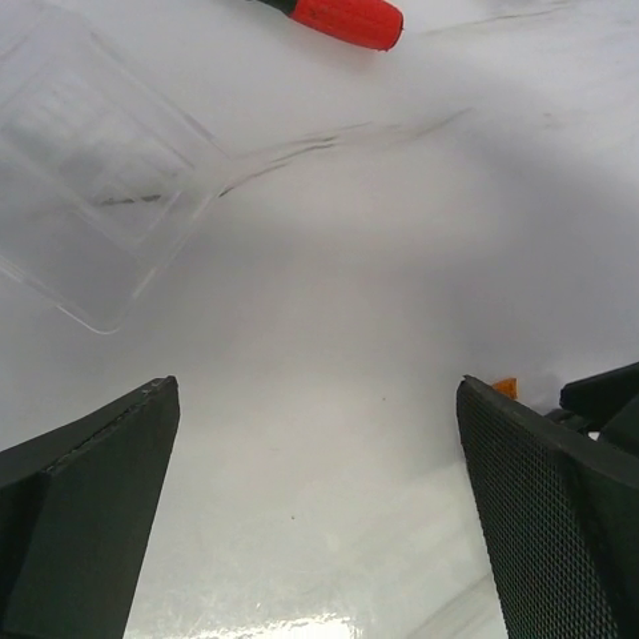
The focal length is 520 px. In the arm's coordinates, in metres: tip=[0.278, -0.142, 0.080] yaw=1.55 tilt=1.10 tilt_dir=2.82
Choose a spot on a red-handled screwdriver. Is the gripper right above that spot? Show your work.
Red-handled screwdriver: at (365, 23)
Going straight down, the gripper lands at: (211, 388)
Gap right in the image ≈ 0.064 m
Gap up in the image ≈ 0.175 m
Image right, in the arm's axes = (cos(yaw), sin(yaw)) = (cos(1.55), sin(1.55)) = (0.021, 1.000)
Image up, in the arm's axes = (-sin(yaw), cos(yaw)) = (-1.000, 0.021)
Move = gap right × image right + gap up × image up = 0.064 × (0.021, 1.000) + 0.175 × (-1.000, 0.021) = (-0.174, 0.068) m
Target = tip + move = (0.278, -0.142) + (-0.174, 0.068) = (0.104, -0.074) m
Distance to move = √((-0.174)² + 0.068²) = 0.187 m
Lined up (within 0.02 m)? 0.187 ≥ 0.02, so no
